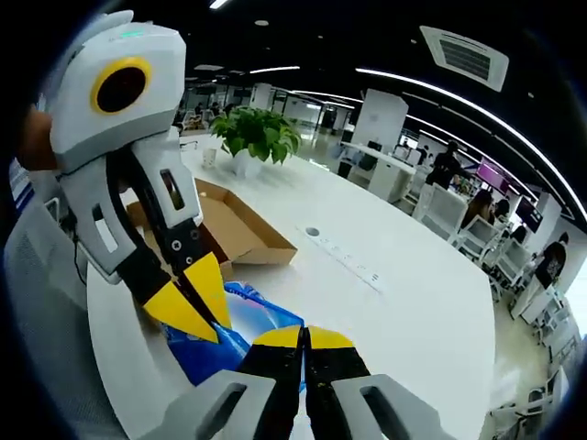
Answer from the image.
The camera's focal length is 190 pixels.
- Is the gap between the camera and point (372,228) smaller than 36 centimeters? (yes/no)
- No.
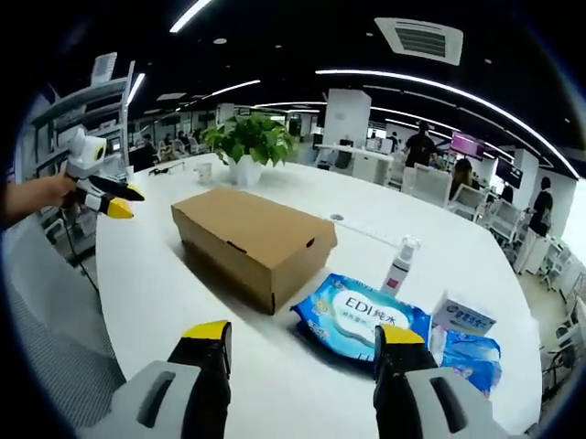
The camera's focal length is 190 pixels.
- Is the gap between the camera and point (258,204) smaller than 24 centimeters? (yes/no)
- No.
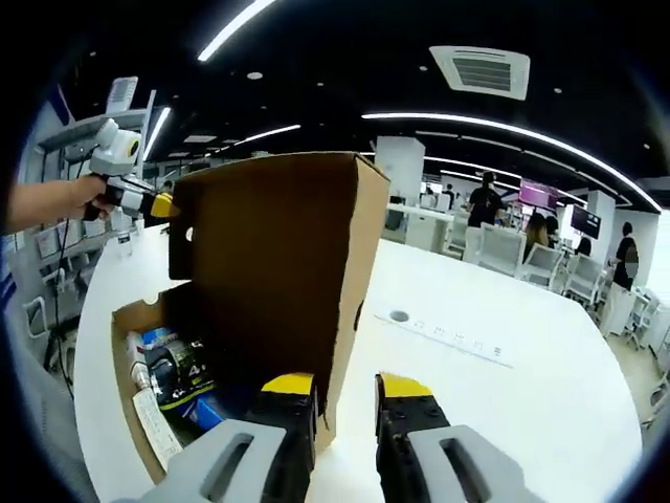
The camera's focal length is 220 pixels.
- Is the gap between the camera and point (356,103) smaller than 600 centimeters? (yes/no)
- Yes.
